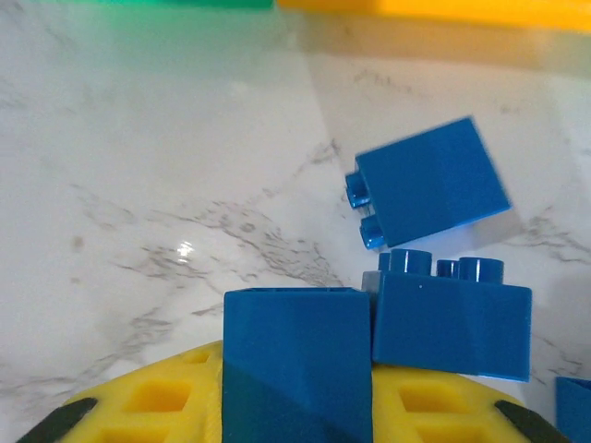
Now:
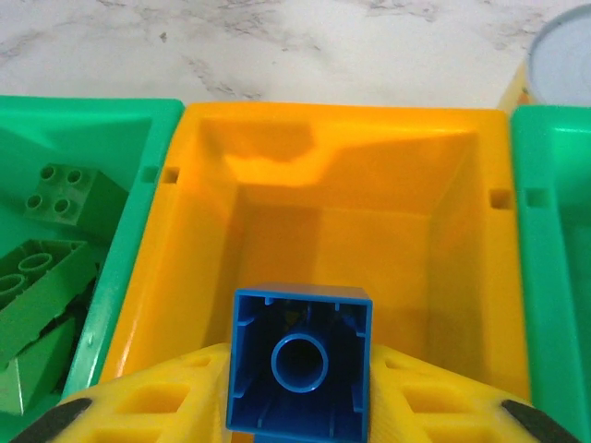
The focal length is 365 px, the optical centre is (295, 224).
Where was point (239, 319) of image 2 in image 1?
moved
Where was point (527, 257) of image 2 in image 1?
out of view
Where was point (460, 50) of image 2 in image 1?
out of view
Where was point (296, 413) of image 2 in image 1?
moved
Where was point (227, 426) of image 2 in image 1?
on the gripper
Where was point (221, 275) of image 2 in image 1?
out of view
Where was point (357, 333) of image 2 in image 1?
on the gripper
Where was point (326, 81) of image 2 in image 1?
out of view
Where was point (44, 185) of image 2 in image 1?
out of view
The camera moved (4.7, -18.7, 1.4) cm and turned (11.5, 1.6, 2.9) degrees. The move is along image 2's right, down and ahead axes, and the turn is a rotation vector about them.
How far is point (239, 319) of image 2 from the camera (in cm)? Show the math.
Match in image 1: it moved, so can't triangulate
Estimated depth ~ 8.3 cm
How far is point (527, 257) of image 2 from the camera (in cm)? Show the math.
Match in image 1: out of view, so can't triangulate
Estimated depth ~ 10.4 cm
